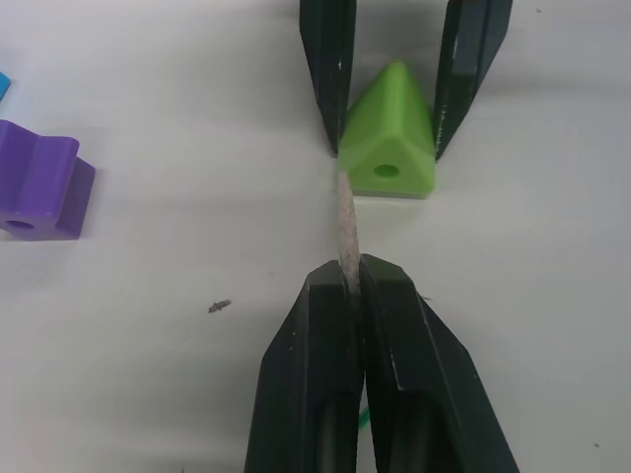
1. Between the surface at (492, 23) and the surface at (194, 317), how far is it, in centimetres? Answer in JSON.
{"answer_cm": 12.0}
2. Where along the depth axis is the surface at (444, 252), counting from the camera, in centimetres? Answer in JSON.
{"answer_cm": 11.6}
3. Is the surface at (76, 221) in excess of 5.7cm from the lens? Answer in JSON.
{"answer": true}
4. How far off is the surface at (194, 317) from whoever took this picture, in centimetres? Answer in JSON.
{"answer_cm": 11.7}
5. Where along the depth axis is the surface at (409, 235), counting from the camera, in centimetres? Answer in JSON.
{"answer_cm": 12.0}
6. does the surface at (448, 35) exceed 6cm in distance from the camera
Answer in JSON.
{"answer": true}
7. What's the z-distance of the surface at (349, 78) from the camera, in centimetres? Answer in JSON.
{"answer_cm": 12.0}
8. distance from camera to the surface at (492, 23), in centimetres? Answer in JSON.
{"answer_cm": 10.6}
